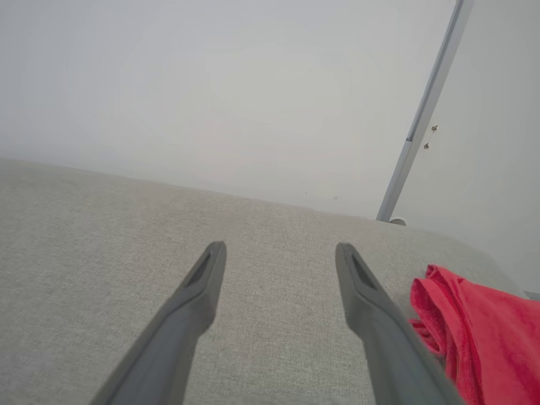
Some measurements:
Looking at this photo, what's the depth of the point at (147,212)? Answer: I'd estimate 345 mm.
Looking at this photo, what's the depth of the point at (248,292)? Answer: I'd estimate 255 mm.
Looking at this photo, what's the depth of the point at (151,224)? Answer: I'd estimate 326 mm.
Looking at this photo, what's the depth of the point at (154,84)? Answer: I'd estimate 514 mm.
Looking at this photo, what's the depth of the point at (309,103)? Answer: I'd estimate 511 mm.
